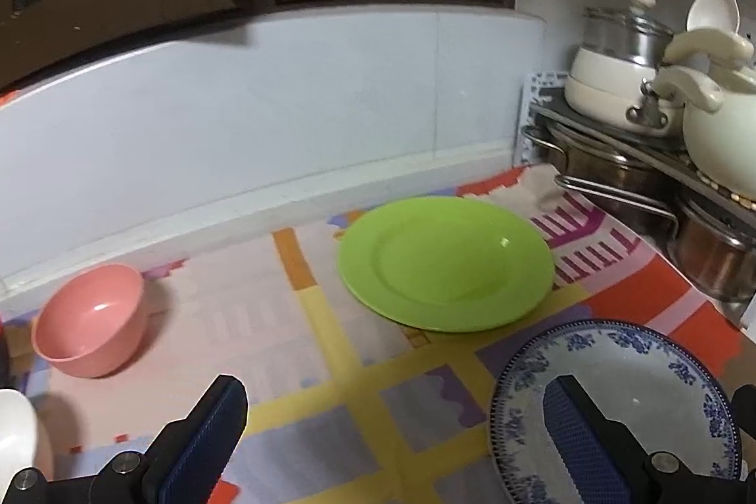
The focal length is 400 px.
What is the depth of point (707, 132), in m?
0.285
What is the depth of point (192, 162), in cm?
37.2
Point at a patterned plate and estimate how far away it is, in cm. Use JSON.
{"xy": [650, 401], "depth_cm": 26.7}
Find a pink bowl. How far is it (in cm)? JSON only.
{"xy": [94, 319], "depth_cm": 32.0}
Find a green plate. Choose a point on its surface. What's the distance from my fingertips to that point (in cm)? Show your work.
Where the fingertips would meet: pixel (394, 375), depth ≈ 13.1 cm
Green plate: pixel (444, 273), depth ≈ 39.5 cm
Ahead = object depth − fingertip depth = 39.5 − 13.1 = 26.4 cm
Right of the fingertips ≈ 4.9 cm
Down from the fingertips ≈ -3.1 cm
Distance = √(ahead² + right² + down²) = √(26.4² + 4.9² + (-3.1)²) = 27.0 cm
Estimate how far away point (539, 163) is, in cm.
55.5
